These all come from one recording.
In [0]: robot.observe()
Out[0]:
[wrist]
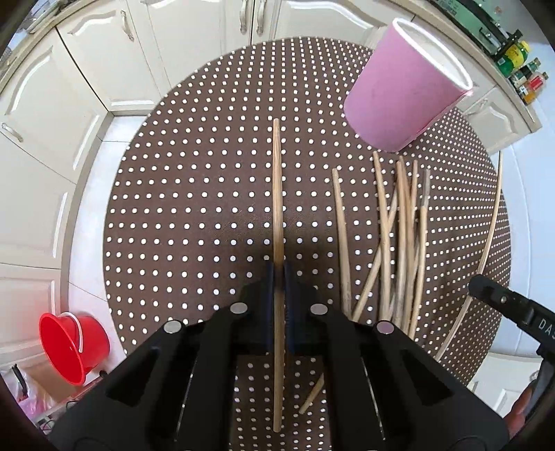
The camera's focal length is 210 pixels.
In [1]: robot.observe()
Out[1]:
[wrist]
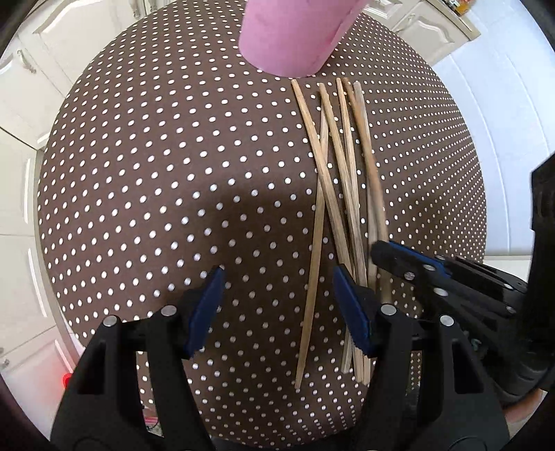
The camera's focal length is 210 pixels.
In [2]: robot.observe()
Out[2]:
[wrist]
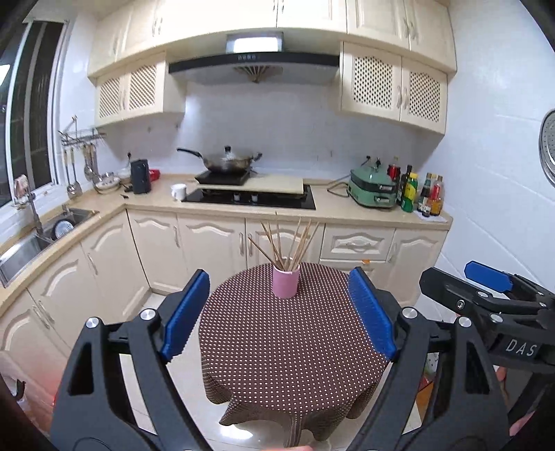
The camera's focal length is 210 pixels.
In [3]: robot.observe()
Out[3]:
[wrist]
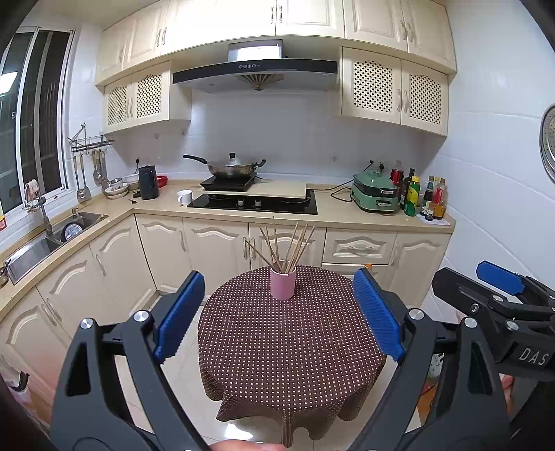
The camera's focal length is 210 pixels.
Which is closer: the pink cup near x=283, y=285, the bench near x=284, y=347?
That would be the bench.
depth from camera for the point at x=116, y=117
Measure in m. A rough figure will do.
Somewhere near 1.18 m.
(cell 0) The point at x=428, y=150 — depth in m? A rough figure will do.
About 0.20 m.
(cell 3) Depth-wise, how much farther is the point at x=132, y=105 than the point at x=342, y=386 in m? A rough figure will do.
0.78 m.
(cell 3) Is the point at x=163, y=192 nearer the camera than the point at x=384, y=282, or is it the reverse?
Should be the point at x=384, y=282.
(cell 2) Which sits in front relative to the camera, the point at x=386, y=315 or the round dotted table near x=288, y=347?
The point at x=386, y=315 is nearer.
